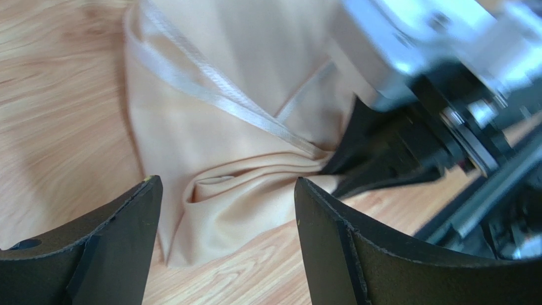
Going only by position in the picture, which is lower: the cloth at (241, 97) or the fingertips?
the fingertips
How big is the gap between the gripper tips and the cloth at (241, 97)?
10.6 centimetres
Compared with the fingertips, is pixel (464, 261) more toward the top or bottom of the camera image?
bottom
